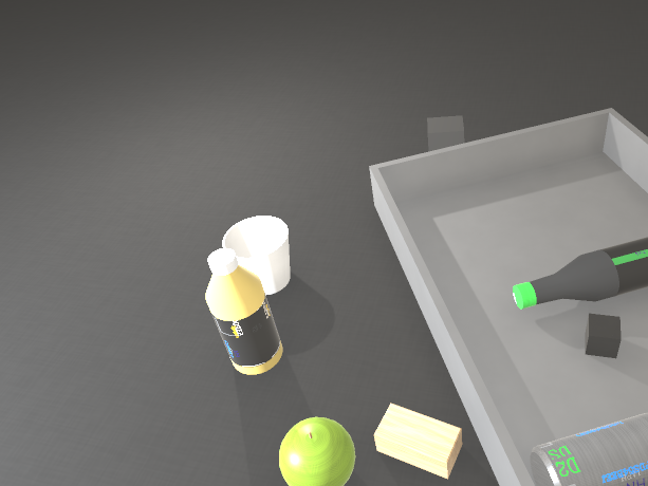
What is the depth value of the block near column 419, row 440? 0.599 m
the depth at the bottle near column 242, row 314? 0.673 m
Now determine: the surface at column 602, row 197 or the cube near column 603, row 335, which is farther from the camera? the surface at column 602, row 197
